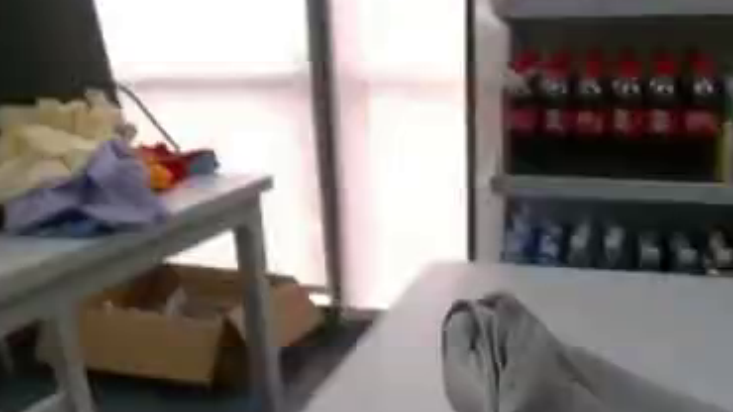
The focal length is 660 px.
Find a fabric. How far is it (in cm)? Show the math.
Location: (102, 203)
Endpoints: (19, 232), (147, 174)
Apparent size = sqrt((147 - 19)**2 + (232 - 174)**2) = 141 px
Physical size ~ 18.7 cm
Depth = focal length * physical size / apparent size = 660 * 18.7 / 141 = 87.5 cm
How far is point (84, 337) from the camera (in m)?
1.967
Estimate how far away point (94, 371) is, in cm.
206.8
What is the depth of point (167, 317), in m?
1.893
